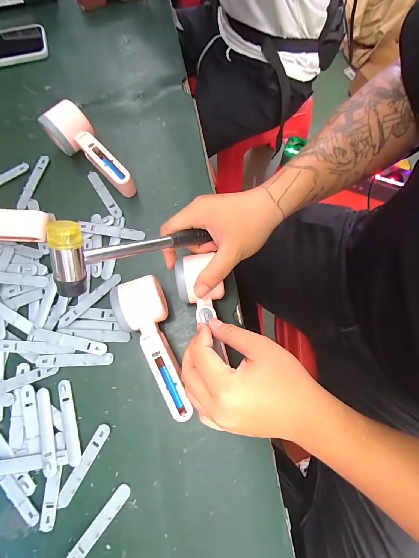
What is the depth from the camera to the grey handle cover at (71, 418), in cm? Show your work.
Edges: (63, 380), (75, 467)
Actual size across the view ≈ 10.5 cm
Apparent size = √((75 - 63)² + (467 - 380)²) = 88 px
Focal length ≈ 260 px
Distance = focal length × actual size / apparent size = 260 × 10.5 / 88 = 31.0 cm
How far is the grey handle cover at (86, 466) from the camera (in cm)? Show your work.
Edges: (107, 424), (58, 509)
Actual size across the view ≈ 11.3 cm
Apparent size = √((107 - 58)² + (509 - 424)²) = 98 px
Distance = focal length × actual size / apparent size = 260 × 11.3 / 98 = 30.0 cm
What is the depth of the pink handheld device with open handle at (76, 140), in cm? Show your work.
Edges: (53, 106), (129, 198)
Actual size across the view ≈ 17.1 cm
Apparent size = √((129 - 53)² + (198 - 106)²) = 119 px
Distance = focal length × actual size / apparent size = 260 × 17.1 / 119 = 37.4 cm
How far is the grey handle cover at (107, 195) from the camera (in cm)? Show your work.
Edges: (89, 171), (119, 218)
Actual size across the view ≈ 8.2 cm
Apparent size = √((119 - 89)² + (218 - 171)²) = 56 px
Distance = focal length × actual size / apparent size = 260 × 8.2 / 56 = 38.1 cm
